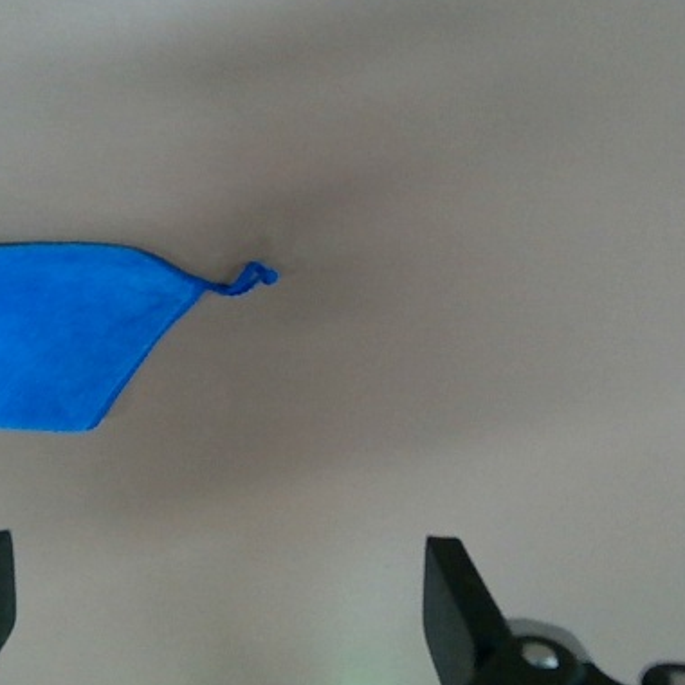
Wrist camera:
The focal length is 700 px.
offset to the small loop tag at <251, 278>, gripper frame = Right by 0.2 cm, up by 4.6 cm and forward by 20.6 cm.
